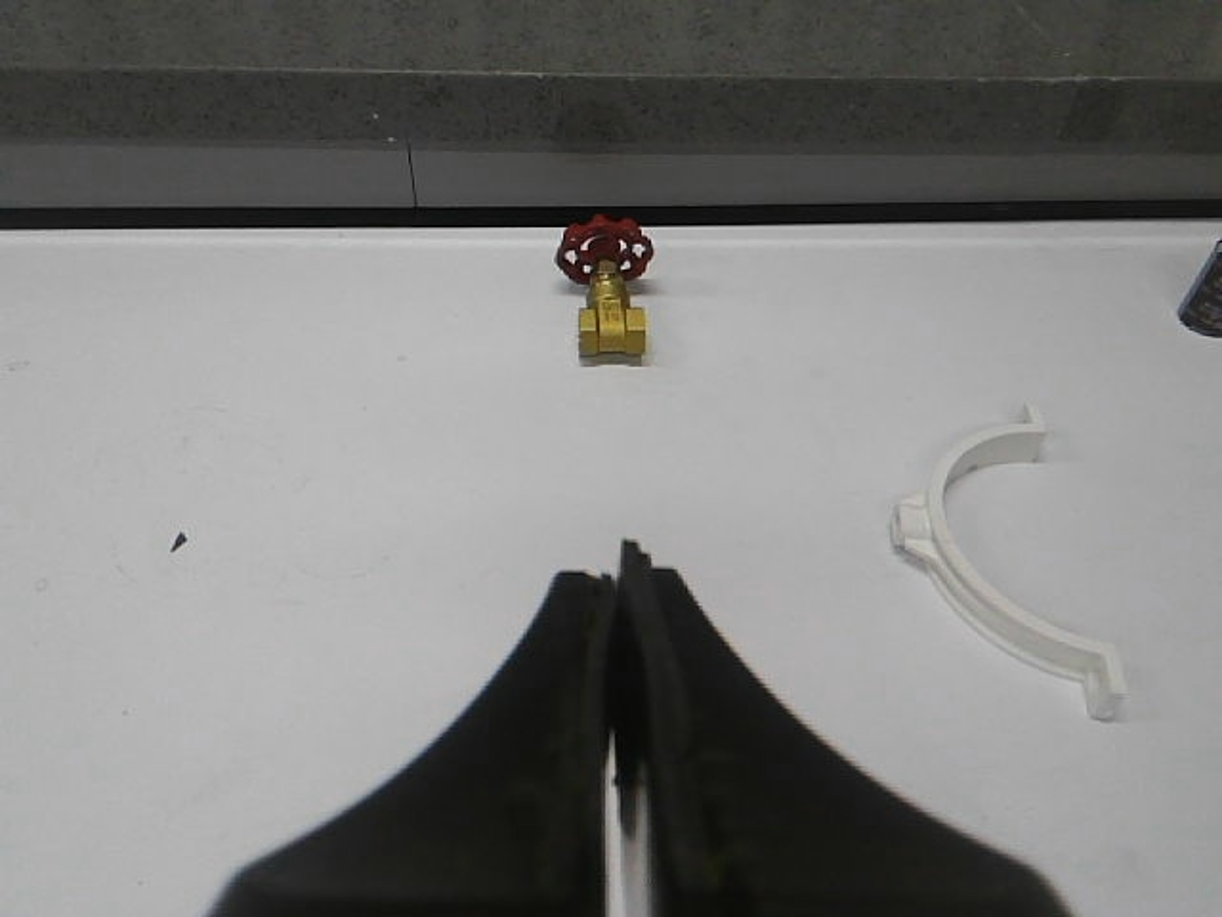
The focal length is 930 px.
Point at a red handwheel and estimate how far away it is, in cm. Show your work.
Position in the image: (600, 239)
Edges: (557, 252), (652, 243)
Apparent span = sqrt((652 - 557)^2 + (252 - 243)^2) = 95 px
Real span: about 5.2 cm
Distance = focal length * real span / apparent span = 930 * 5.2 / 95 = 50.9 cm
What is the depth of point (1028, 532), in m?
0.411
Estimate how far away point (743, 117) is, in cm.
51.9
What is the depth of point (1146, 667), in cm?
36.4
